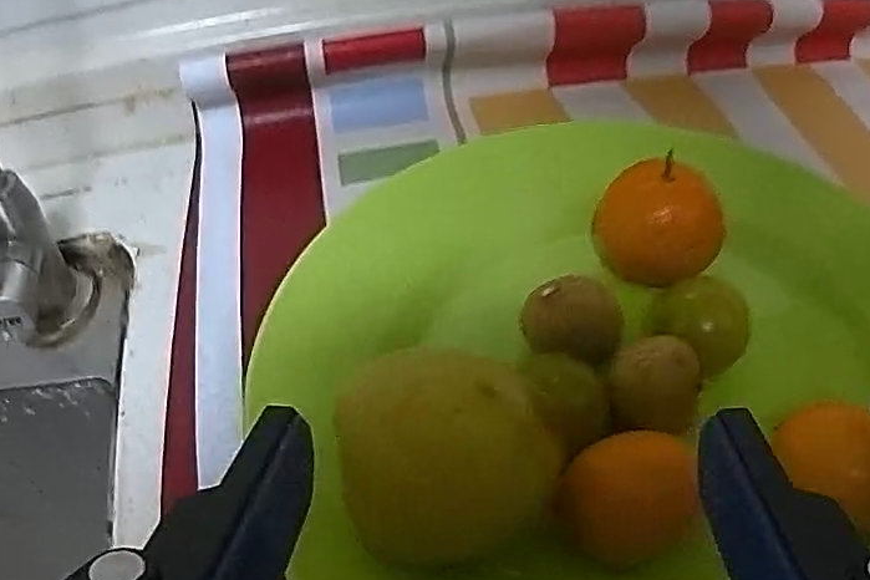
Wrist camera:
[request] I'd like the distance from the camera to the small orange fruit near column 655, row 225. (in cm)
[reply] 22.6 centimeters.
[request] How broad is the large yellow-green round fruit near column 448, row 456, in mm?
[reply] 46 millimeters.
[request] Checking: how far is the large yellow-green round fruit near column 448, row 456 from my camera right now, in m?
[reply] 0.147 meters.
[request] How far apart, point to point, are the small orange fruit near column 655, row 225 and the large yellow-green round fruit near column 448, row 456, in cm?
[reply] 10.7 centimeters.
